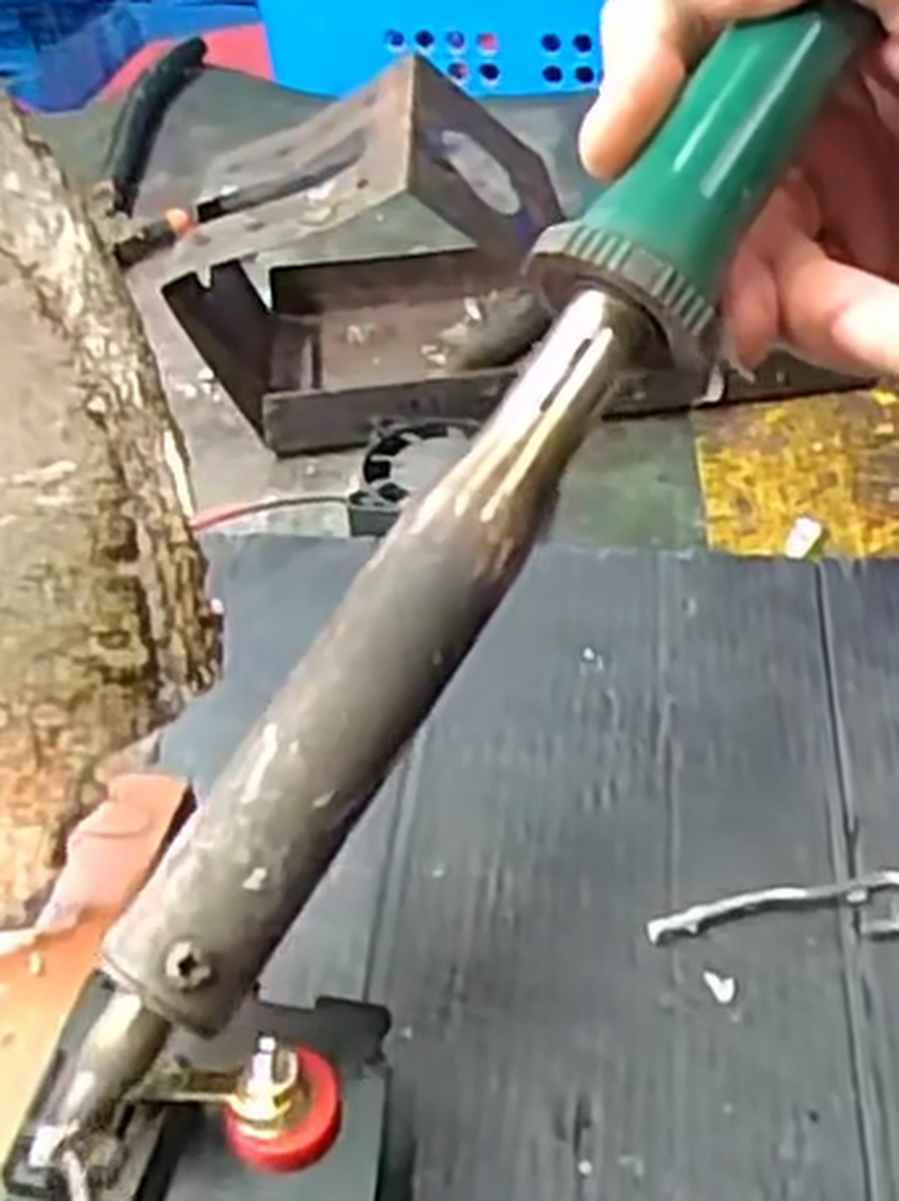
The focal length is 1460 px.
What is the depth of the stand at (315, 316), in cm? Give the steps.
Opposite edges: (225, 397), (541, 156)
True size: about 10.5 cm
Size in pixels = sqrt((541 - 225)^2 + (397 - 156)^2) = 397 px
Depth = focal length * true size / size in pixels = 1460 * 10.5 / 397 = 38.6 cm
